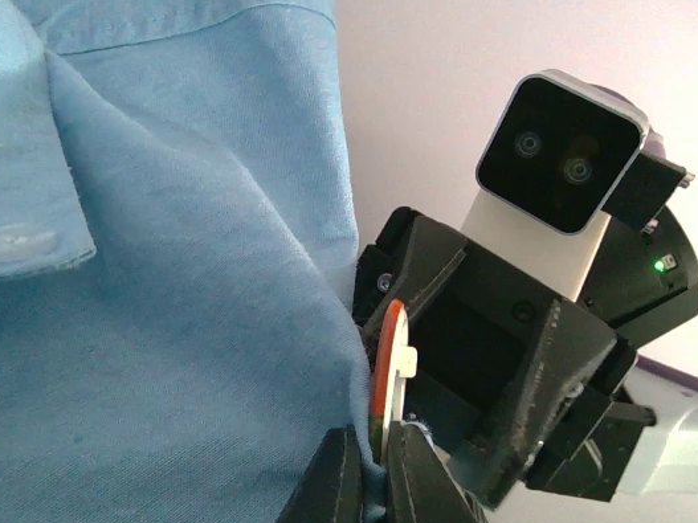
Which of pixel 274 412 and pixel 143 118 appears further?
pixel 143 118

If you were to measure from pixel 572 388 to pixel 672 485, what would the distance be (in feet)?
0.695

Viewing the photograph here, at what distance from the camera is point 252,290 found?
0.135 meters

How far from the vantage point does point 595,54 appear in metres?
0.562

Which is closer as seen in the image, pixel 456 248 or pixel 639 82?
pixel 456 248

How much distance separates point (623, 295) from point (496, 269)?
0.102m

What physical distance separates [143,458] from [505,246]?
13.2cm

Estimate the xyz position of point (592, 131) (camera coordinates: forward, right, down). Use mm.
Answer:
(158, 76, -40)

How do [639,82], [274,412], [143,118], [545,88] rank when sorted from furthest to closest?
[639,82], [143,118], [545,88], [274,412]

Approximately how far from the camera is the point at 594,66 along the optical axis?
56.6cm

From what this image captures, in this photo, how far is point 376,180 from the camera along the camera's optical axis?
63.4 centimetres

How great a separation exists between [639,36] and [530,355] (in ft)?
1.847

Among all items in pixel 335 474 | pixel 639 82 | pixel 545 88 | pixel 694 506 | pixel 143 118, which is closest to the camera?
pixel 335 474

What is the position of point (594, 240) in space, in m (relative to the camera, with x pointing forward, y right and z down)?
(0.176, 0.085, -0.007)

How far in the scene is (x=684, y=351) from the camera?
0.633 metres

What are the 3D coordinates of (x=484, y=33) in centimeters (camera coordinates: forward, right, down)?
(57.3, 15.1, -25.4)

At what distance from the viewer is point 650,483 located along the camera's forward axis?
0.275 meters

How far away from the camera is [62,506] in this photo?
125 mm

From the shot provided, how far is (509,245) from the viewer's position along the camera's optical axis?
184 millimetres

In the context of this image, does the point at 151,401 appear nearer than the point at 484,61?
Yes

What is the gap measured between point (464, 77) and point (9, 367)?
0.551 m

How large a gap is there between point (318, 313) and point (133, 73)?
133mm

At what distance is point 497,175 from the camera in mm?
179
